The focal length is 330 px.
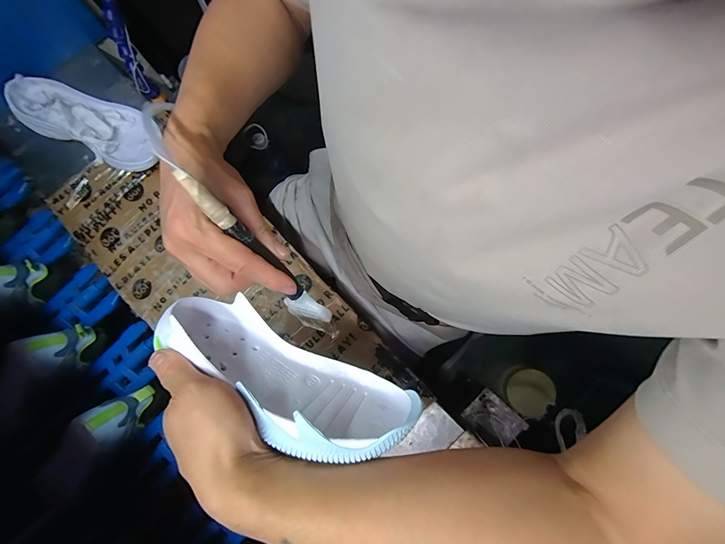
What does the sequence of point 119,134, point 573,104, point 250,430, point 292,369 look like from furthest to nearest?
point 119,134 > point 292,369 > point 250,430 > point 573,104

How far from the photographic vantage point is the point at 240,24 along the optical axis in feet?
0.968

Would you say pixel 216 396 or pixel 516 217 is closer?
pixel 516 217

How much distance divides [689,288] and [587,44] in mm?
114

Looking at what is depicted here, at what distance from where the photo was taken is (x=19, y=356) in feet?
1.470

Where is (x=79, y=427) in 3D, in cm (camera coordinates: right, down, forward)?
(-37.0, 20.3, 42.6)

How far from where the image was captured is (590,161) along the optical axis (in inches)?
5.61

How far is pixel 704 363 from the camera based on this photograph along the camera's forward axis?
0.526 ft

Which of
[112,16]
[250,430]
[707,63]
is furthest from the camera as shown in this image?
[112,16]

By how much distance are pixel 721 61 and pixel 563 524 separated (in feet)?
0.730

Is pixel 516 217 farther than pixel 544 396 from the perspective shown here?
No

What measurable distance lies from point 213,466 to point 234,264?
133 mm

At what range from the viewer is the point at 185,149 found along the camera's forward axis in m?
0.255

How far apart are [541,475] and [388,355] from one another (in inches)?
11.70

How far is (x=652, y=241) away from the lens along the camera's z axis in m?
0.150

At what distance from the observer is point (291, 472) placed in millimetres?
216

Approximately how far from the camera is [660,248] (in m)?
0.149

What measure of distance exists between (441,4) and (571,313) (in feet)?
0.582

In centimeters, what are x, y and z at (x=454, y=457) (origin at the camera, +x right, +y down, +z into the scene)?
(6.3, 12.8, 22.5)

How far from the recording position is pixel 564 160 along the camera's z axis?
5.81 inches

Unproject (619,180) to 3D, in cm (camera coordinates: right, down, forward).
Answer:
(11.1, -3.9, 14.0)

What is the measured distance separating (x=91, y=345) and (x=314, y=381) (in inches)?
17.94

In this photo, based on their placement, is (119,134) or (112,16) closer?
(112,16)
